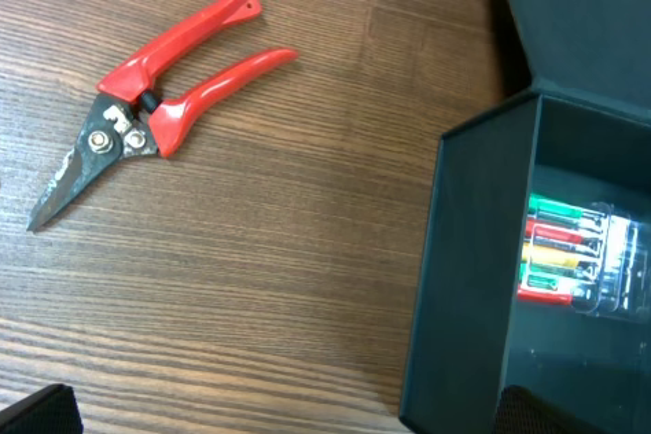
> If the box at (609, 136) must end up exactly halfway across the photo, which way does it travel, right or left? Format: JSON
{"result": "left"}
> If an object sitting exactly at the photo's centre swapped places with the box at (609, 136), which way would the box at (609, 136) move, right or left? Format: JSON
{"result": "left"}
